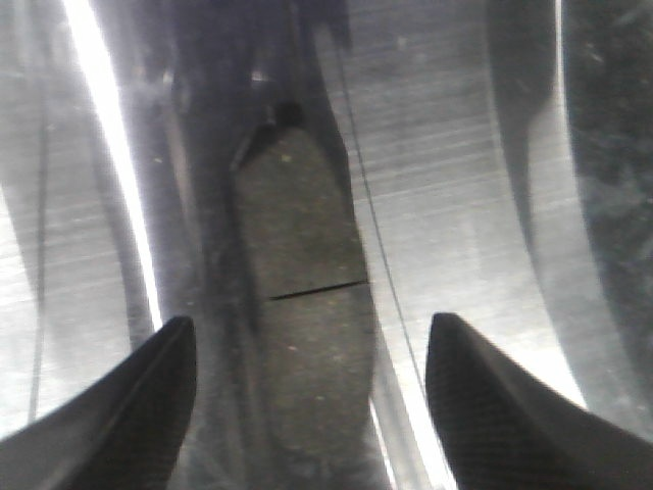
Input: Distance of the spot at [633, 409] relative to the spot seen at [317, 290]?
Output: The actual distance between the spot seen at [317, 290] and the spot at [633, 409] is close to 12.8 centimetres.
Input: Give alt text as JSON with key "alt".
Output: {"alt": "Blurry close-up of a long grey-brown object with a dark line across it, against shiny metallic surfaces, with two dark gripper fingertips at the bottom"}
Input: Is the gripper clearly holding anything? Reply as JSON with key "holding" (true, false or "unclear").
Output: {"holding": "unclear"}
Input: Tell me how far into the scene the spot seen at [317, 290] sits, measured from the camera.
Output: The range from the camera to the spot seen at [317, 290] is 16.5 centimetres.
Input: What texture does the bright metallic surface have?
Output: Fine brushed streaks
